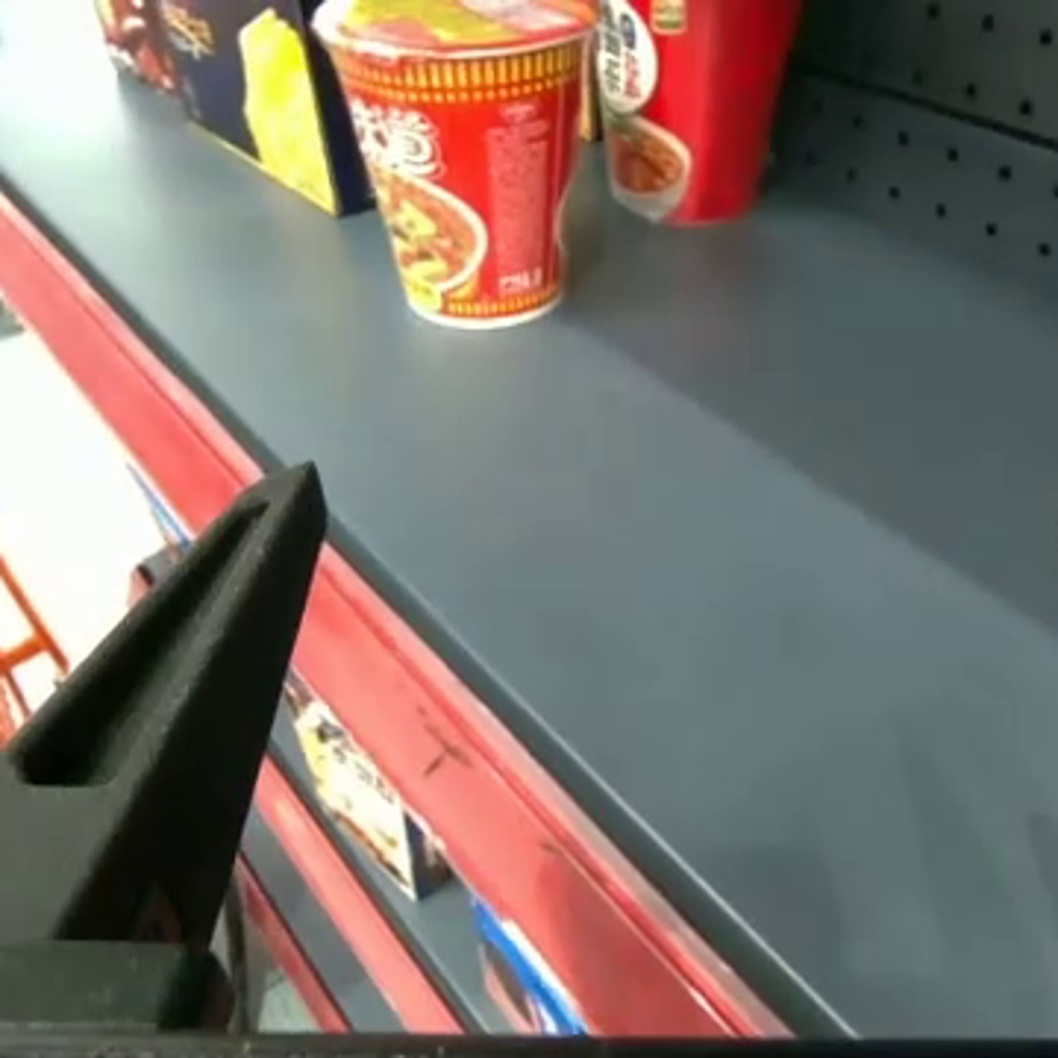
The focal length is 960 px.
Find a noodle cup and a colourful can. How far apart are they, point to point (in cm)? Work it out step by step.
Noodle cup: pixel (462, 69), depth ≈ 33.7 cm
Colourful can: pixel (689, 54), depth ≈ 42.8 cm
Difference across the image ≈ 9.8 cm
Depth difference = 42.8 - 33.7 = 9.1 cm
Straight-line distance = √(difference across the image² + depth difference²) = √(9.8² + 9.1²) = 13.4 cm
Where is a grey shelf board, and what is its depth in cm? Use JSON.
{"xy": [697, 495], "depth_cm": 32.5}
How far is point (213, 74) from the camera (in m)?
0.493
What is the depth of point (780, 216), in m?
0.481
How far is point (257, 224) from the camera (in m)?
0.464
